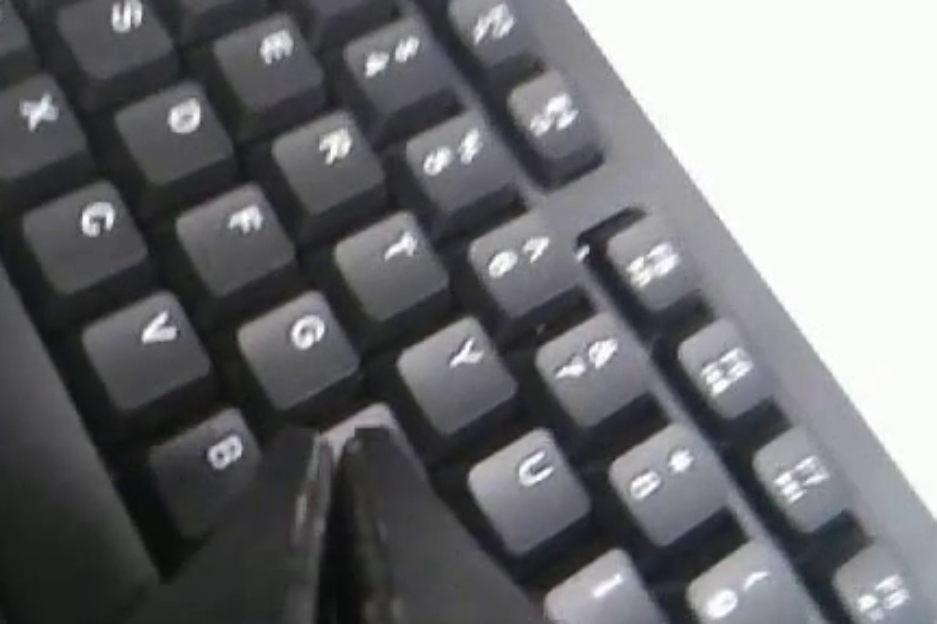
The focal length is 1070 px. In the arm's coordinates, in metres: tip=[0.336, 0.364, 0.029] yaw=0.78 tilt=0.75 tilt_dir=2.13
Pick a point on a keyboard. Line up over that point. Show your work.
Keyboard: at (129, 131)
Going straight down, the gripper lands at: (291, 580)
Error right in the picture ≈ -0.025 m
Error up in the picture ≈ 0.063 m
Picture right, in the arm's axes = (cos(yaw), sin(yaw)) = (cos(0.78), sin(0.78)) = (0.711, 0.703)
Picture up, in the arm's axes = (-sin(yaw), cos(yaw)) = (-0.703, 0.711)
Move = error right * picture right + error up * picture up = -0.025 * (0.711, 0.703) + 0.063 * (-0.703, 0.711) = (-0.062, 0.027) m
Target = tip + move = (0.336, 0.364) + (-0.062, 0.027) = (0.274, 0.391) m
Length of the move = sqrt((-0.062)^2 + 0.027^2) = 0.068 m
Lined up before moving (within 0.02 m)? 0.068 >= 0.02, so no
